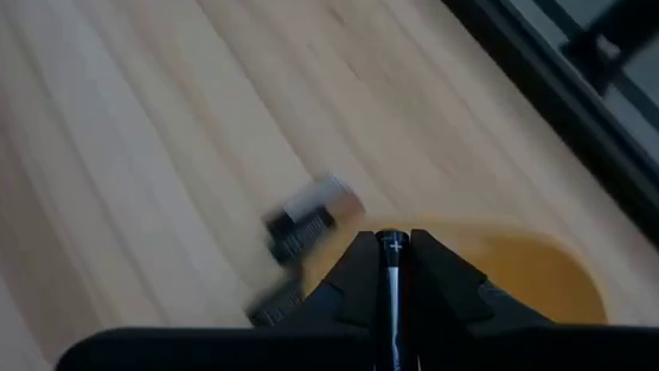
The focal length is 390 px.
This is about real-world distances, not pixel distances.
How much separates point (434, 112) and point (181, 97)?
0.455 feet

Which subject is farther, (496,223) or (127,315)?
(496,223)

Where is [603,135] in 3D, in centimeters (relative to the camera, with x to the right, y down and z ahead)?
(14.8, -2.7, 20.0)

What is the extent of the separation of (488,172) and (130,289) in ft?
0.61

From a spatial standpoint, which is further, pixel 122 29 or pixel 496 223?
pixel 122 29

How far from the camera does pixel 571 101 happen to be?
20.6cm

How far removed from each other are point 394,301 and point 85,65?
216 mm

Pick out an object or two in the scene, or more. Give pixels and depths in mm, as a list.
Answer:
- slim silvery battery (390, 292): 84 mm
- orange plastic bin (522, 276): 145 mm

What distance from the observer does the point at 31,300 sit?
0.18 metres

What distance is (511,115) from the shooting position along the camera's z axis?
21.6cm

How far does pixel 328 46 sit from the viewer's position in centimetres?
22.4

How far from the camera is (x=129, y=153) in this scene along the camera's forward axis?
199 mm

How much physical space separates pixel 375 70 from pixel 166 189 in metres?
0.13

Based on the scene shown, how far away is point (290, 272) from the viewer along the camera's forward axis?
0.18 meters

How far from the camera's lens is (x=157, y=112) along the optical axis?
0.21m

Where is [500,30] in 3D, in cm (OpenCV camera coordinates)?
(10.0, -9.0, 21.7)

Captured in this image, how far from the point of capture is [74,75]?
21.2 centimetres
